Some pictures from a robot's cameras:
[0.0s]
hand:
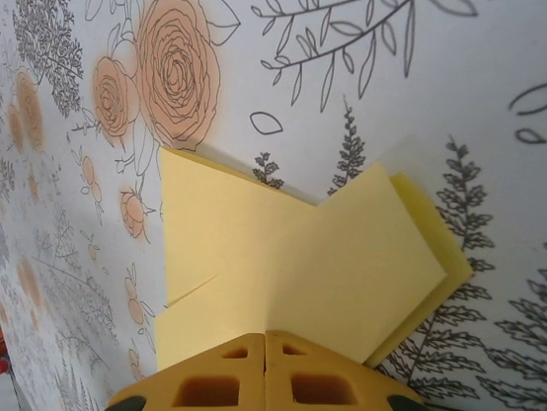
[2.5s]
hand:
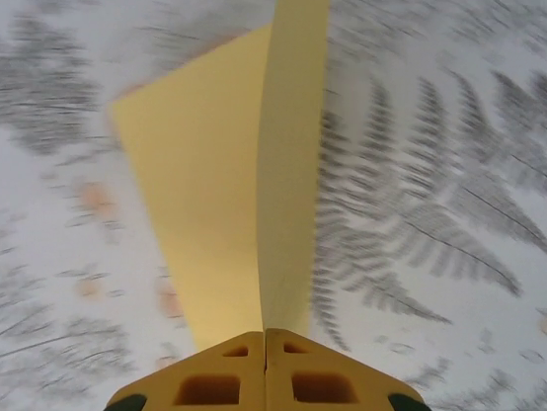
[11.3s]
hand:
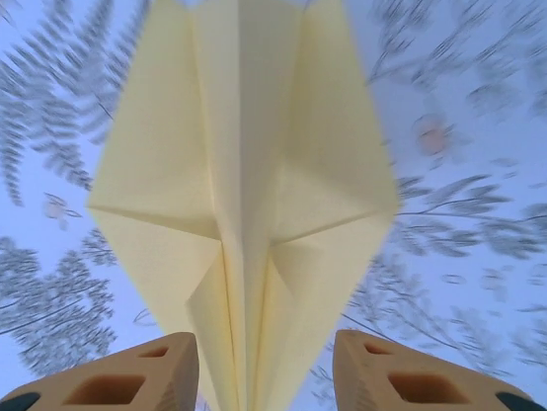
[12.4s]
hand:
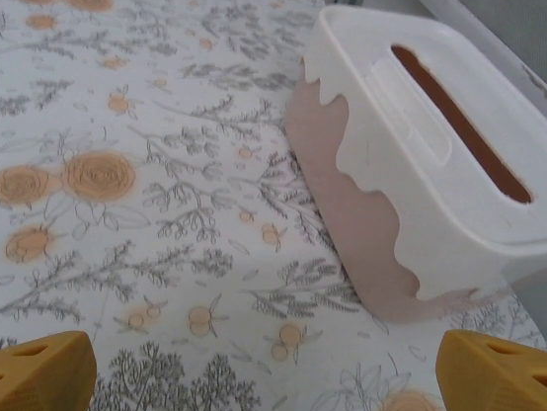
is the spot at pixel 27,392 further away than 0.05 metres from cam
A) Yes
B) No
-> A
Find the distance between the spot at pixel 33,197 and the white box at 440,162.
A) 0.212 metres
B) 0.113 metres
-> A
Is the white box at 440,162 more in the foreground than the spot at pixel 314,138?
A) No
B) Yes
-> B
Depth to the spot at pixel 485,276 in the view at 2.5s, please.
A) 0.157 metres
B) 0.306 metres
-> A
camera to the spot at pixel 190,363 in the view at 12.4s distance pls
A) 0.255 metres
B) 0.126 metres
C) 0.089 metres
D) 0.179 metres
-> D
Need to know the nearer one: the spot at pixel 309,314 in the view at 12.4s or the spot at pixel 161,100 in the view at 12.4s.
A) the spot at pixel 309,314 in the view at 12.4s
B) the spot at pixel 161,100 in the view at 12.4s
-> A
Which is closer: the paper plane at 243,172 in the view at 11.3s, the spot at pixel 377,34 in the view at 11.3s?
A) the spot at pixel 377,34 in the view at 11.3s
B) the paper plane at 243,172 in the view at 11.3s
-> B
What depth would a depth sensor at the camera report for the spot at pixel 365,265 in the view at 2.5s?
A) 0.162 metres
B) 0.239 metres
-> A
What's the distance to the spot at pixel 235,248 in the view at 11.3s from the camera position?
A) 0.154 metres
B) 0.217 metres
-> A
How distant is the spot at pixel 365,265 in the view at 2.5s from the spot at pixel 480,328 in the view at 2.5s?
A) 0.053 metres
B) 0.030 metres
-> A
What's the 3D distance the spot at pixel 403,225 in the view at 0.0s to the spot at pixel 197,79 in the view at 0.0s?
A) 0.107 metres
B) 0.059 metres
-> B
